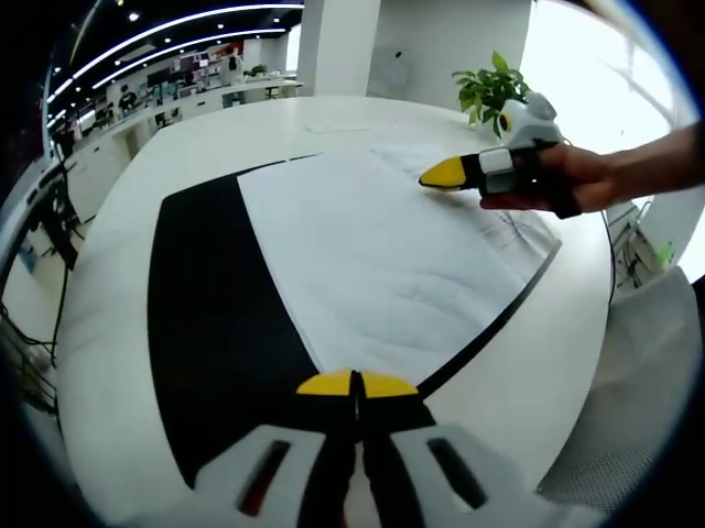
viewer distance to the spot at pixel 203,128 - 0.463 metres
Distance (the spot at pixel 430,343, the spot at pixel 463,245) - 0.106 metres
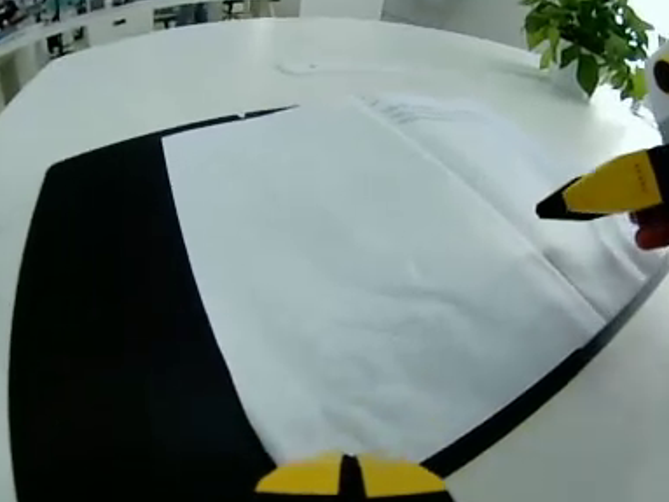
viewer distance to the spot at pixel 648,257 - 0.212 metres
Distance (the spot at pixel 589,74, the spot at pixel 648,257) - 0.647 metres
